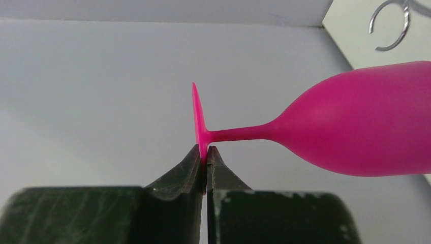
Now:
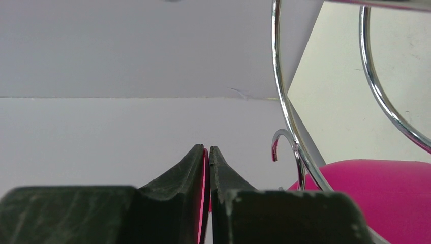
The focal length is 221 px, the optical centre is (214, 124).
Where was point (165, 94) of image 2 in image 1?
[209, 19]
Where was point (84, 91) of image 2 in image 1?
[137, 16]
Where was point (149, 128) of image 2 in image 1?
[201, 48]
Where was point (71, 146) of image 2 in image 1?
[140, 61]
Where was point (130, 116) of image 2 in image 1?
[182, 38]
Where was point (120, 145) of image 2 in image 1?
[180, 60]
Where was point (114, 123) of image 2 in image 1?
[170, 43]
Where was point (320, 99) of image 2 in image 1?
[357, 18]
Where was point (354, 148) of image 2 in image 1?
[388, 55]
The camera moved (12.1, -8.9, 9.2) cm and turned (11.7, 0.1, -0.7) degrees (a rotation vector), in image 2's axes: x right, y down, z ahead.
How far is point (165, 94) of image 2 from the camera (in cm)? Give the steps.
Same point in image 1: (209, 19)
Lens distortion: small
Corrected for the turn = (209, 19) rotated by (-11.7, -0.1, 0.7) degrees = (210, 70)
Disparity in x = 210 - 165 = 45 px
Pixels from centre = 210 - 214 = -4 px
Depth = (focal length × move right - pixels from centre × move ahead) / disparity = (221 × 12.1 - (-4) × 9.2) / 45 = (2674.1 - (-36.8)) / 45 = 2710.9 / 45 = 60.2 cm
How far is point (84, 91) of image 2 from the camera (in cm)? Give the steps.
Same point in image 1: (137, 16)
Lens distortion: small
Corrected for the turn = (137, 16) rotated by (-11.7, -0.1, 0.7) degrees = (143, 67)
Disparity in x = 143 - 84 = 59 px
Pixels from centre = 143 - 214 = -71 px
Depth = (focal length × move right - pixels from centre × move ahead) / disparity = (221 × 12.1 - (-71) × 9.2) / 59 = (2674.1 - (-653.2)) / 59 = 3327.3 / 59 = 56.4 cm
